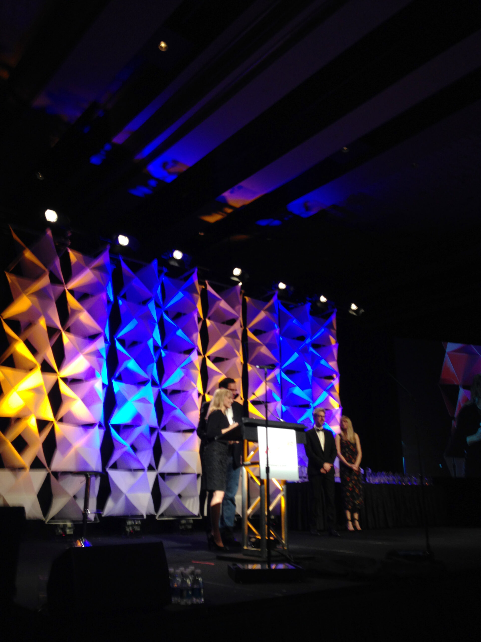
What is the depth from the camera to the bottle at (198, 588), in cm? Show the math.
Opposite edges: (196, 568), (198, 604)
True size across the line of sight ≈ 22.4 cm
Size in the image = √((198 − 196)² + (604 − 568)²) = 36 px
Focal length ≈ 610 px
Depth = focal length × true size ÷ size in the image = 610 × 22.4 ÷ 36 = 379.6 cm
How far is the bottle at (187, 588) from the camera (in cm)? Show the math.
Opposite edges: (186, 568), (186, 604)
True size across the line of sight ≈ 22.6 cm
Size in the image = 604 − 568 = 36 px
Depth = focal length × true size ÷ size in the image = 610 × 22.6 ÷ 36 = 382.9 cm
